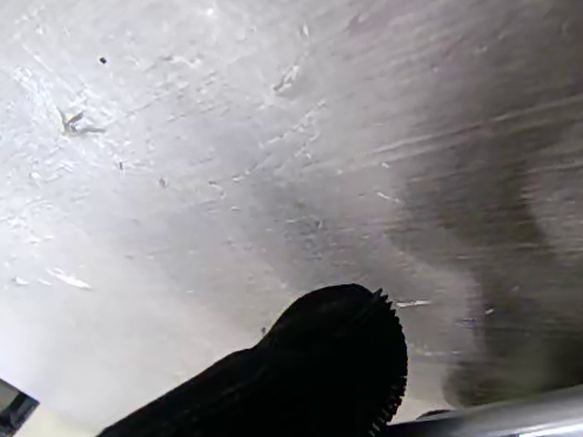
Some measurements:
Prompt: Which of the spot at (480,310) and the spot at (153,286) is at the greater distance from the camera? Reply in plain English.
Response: The spot at (153,286) is further away.

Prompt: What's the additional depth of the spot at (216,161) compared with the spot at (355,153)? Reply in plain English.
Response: By about 2.8 cm.

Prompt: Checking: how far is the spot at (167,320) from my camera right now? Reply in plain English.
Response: The depth is 25.8 cm.

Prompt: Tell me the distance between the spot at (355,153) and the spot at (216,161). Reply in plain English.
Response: It comes to 3.7 cm.

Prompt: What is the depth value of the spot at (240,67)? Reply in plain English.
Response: 10.5 cm.

